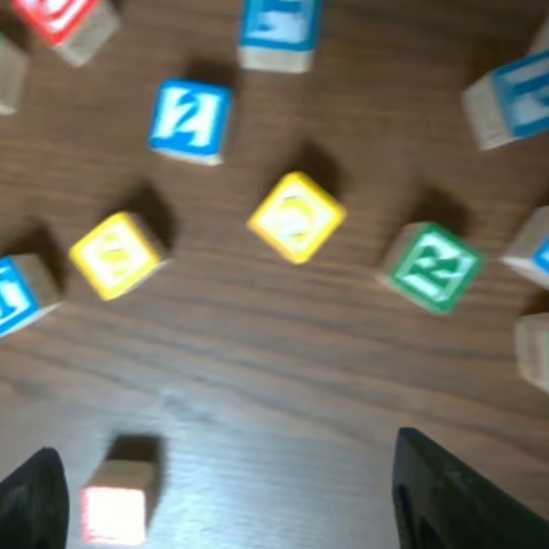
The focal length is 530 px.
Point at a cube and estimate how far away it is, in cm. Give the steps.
Position in the image: (429, 269)
Endpoints: (408, 299), (451, 234)
Apparent size = √((451 - 408)² + (299 - 234)²) = 78 px
Actual size ≈ 3.3 cm
Depth = focal length × actual size / apparent size = 530 × 3.3 / 78 = 22.4 cm
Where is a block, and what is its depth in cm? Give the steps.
Position in the image: (527, 97)
Endpoints: (511, 64), (537, 134)
Apparent size = √((537 - 511)² + (134 - 64)²) = 75 px
Actual size ≈ 3.0 cm
Depth = focal length × actual size / apparent size = 530 × 3.0 / 75 = 21.2 cm
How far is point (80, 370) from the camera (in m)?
0.279
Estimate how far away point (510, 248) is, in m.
0.243
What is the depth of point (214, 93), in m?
0.226
